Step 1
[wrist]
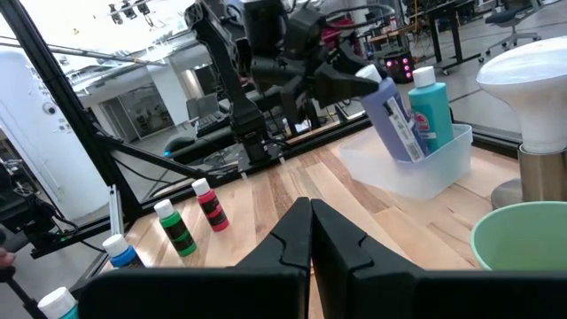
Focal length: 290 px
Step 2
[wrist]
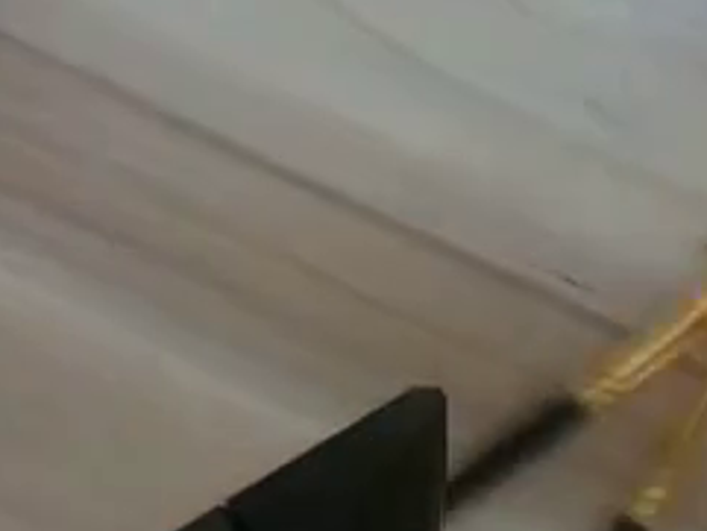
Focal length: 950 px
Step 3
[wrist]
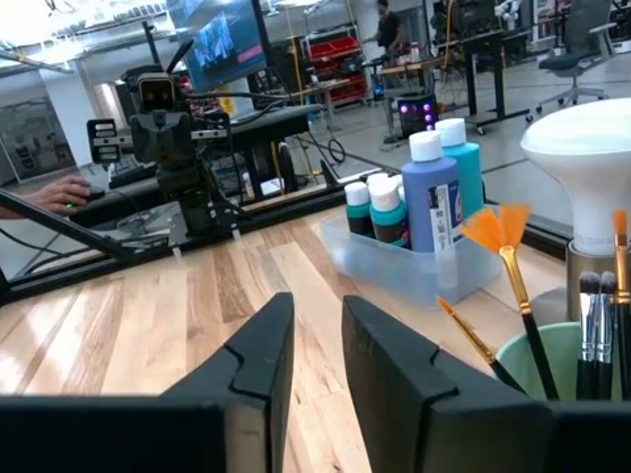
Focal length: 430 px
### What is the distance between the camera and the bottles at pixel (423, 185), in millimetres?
392 mm.

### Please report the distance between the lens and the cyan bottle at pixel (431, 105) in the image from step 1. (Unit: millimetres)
386 mm.

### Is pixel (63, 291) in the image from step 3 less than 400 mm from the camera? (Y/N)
N.

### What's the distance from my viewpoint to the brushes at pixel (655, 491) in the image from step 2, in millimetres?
139 mm.

